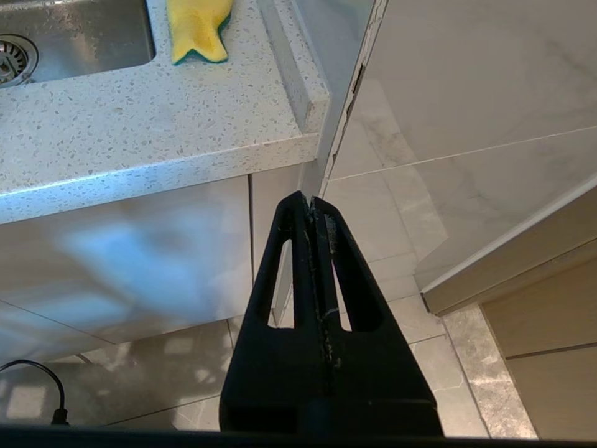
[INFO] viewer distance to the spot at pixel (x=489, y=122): 31.7 centimetres
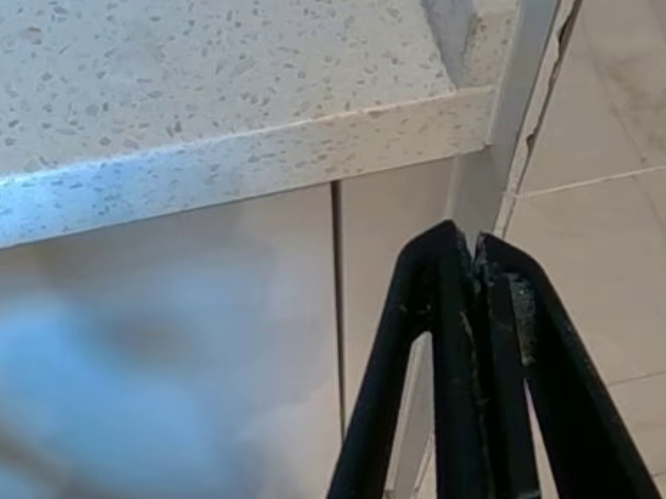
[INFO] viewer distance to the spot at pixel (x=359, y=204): 37.4 centimetres
